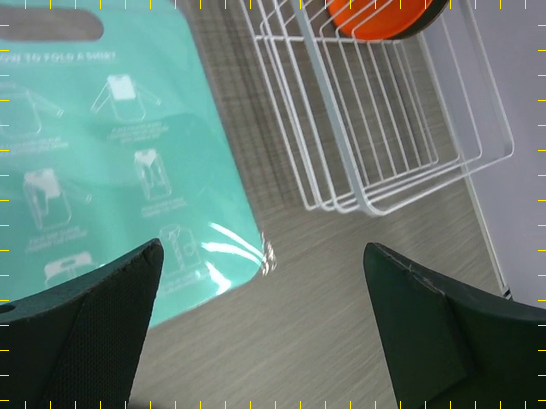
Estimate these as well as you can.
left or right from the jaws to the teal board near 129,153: Left.
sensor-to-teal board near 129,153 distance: 12 inches.
